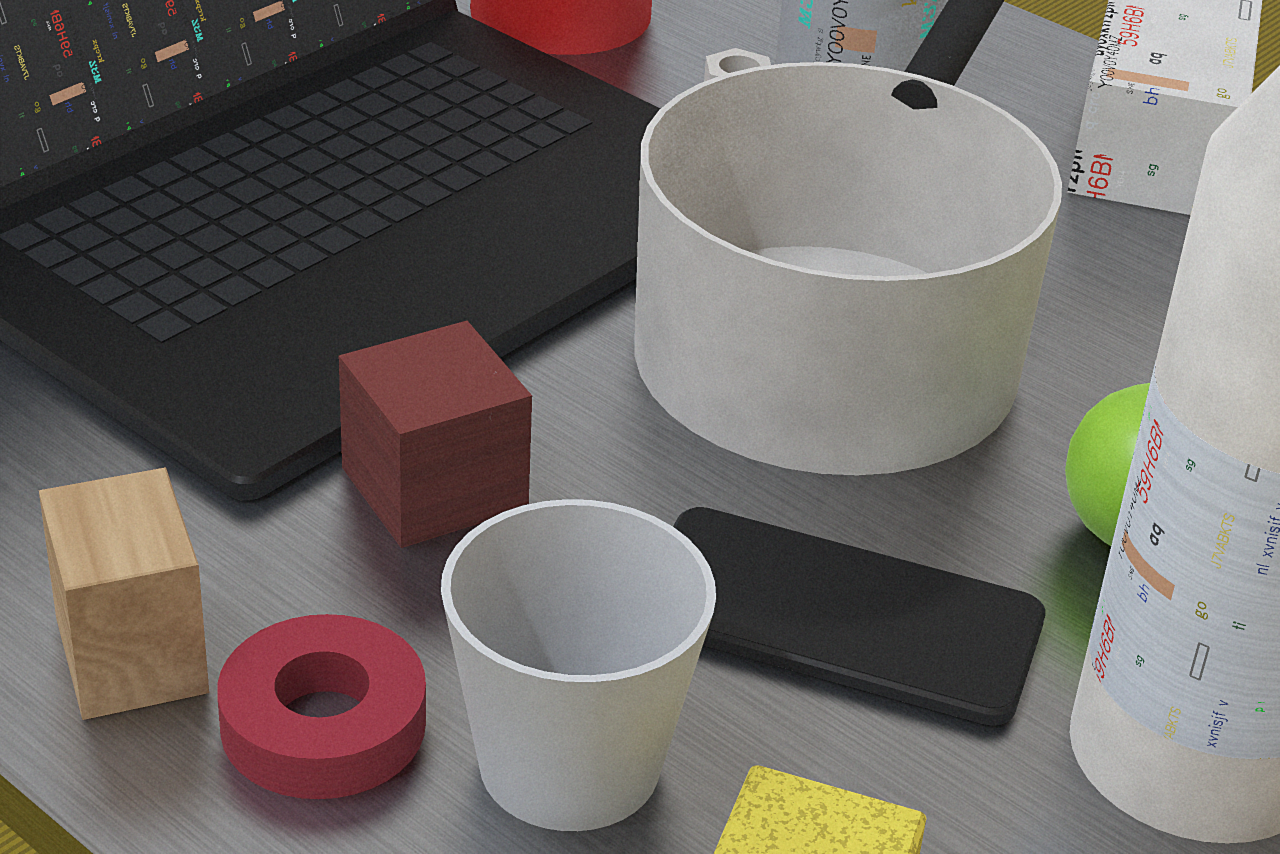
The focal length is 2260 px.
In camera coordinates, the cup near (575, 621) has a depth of 77.2 cm.
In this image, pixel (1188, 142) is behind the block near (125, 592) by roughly 30.9 cm.
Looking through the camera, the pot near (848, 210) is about 101.5 cm away.
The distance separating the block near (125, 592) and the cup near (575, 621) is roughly 15.1 cm.
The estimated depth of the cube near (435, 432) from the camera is 82.7 cm.
